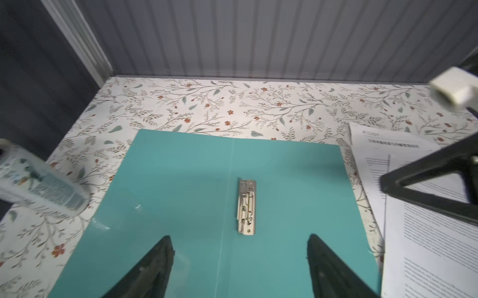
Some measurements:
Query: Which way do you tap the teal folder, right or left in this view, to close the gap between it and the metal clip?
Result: Right
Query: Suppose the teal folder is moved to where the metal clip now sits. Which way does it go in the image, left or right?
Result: Right
